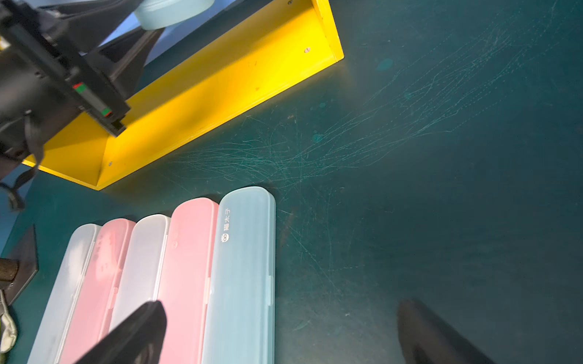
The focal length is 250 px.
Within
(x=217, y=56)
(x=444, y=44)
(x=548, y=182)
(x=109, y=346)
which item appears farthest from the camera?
(x=217, y=56)

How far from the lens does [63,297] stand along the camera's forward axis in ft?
1.198

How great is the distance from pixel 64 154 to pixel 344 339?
53.3 centimetres

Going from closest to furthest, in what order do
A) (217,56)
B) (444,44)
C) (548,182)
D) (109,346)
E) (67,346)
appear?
(109,346), (548,182), (444,44), (67,346), (217,56)

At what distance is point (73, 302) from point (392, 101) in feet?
1.691

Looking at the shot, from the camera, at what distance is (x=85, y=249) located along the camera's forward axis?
1.273 ft

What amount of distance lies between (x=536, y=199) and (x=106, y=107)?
357mm

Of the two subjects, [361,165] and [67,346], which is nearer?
[361,165]

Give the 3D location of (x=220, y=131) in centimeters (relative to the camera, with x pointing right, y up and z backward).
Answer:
(-11.5, 7.7, -38.9)

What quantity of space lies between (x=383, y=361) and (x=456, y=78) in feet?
0.877

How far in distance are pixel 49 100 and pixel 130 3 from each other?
0.315 feet

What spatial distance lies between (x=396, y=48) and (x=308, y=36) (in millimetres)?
129

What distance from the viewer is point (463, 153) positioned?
0.799 feet

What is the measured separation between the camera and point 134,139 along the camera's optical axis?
46.5 cm

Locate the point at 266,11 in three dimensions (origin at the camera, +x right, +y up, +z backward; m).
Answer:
(-0.046, 0.291, -0.442)

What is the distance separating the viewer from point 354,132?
0.970 feet

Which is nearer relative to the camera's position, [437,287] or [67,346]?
[437,287]

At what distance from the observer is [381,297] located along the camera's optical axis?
0.226 m

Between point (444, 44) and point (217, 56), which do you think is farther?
point (217, 56)

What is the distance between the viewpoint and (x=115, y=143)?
1.611ft

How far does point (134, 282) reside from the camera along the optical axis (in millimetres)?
321

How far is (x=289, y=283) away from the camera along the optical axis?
26.4 cm

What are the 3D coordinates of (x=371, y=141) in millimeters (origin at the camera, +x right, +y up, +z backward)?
(89, 43, -283)
